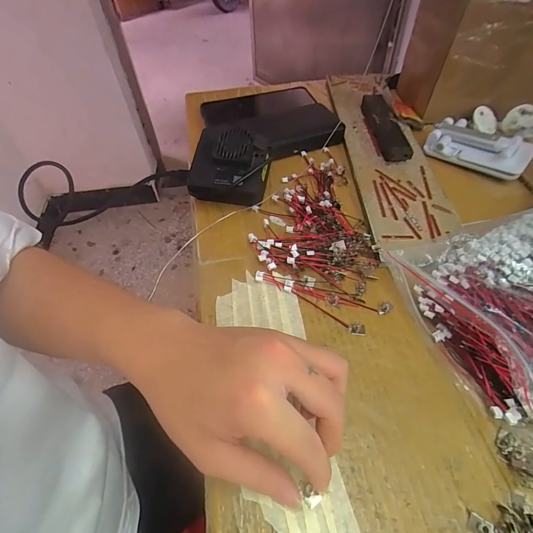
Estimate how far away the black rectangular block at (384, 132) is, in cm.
43.2
